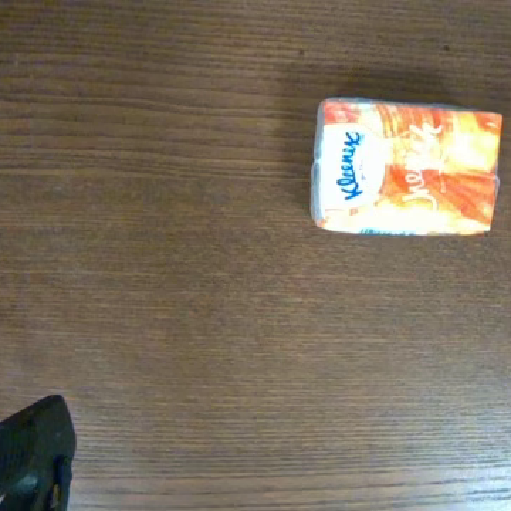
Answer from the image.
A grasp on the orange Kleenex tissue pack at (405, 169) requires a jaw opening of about 5 cm.
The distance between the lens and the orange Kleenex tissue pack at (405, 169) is 19 cm.
